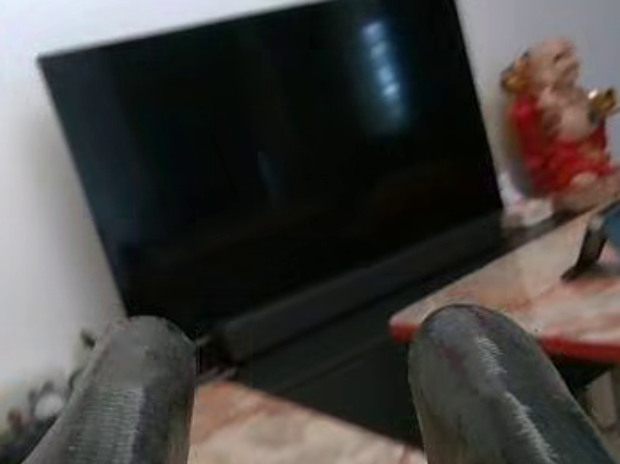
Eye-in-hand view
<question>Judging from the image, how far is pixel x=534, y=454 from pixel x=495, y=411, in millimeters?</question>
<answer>Around 8 mm</answer>
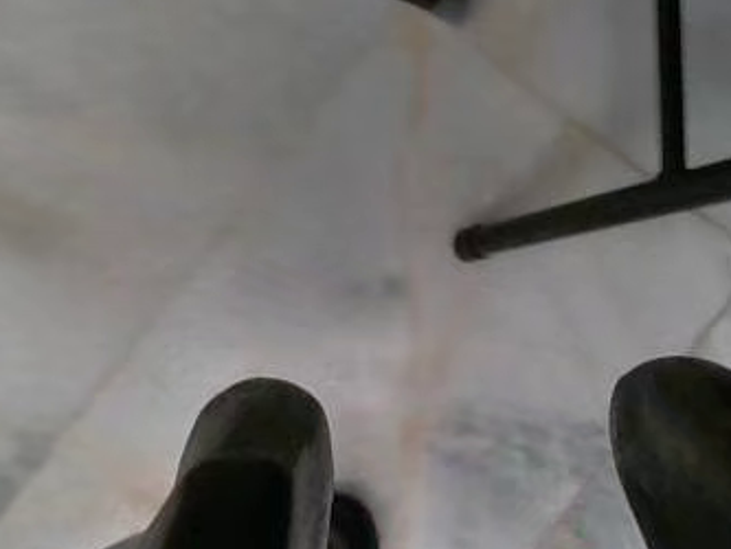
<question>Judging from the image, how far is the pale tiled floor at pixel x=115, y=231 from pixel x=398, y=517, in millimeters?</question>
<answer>Around 289 mm</answer>
